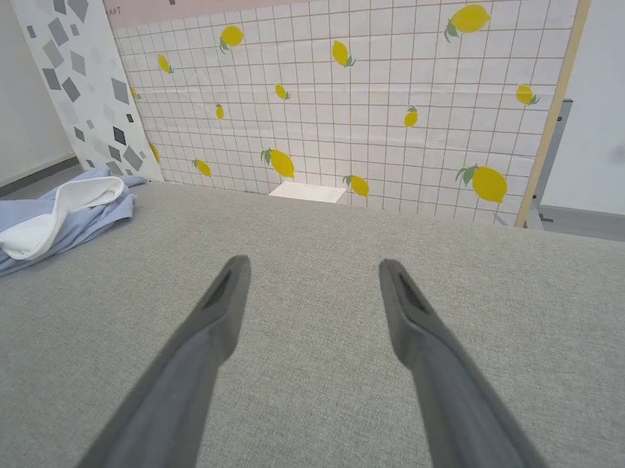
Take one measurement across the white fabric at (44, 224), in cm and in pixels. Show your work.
True span ~ 15.1 cm
Edges: (7, 253), (109, 176)
Span in the image = sqrt((109 - 7)**2 + (253 - 176)**2) = 128 px
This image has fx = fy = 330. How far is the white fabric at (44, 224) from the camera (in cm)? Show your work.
Distance = focal length * true span / span in the image = 330 * 15.1 / 128 = 38.9 cm
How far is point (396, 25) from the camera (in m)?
0.719
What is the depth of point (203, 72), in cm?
98.7
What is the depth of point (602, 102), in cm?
77.2
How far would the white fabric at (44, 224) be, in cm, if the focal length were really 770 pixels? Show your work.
Distance = focal length * true span / span in the image = 770 * 15.1 / 128 = 90.8 cm
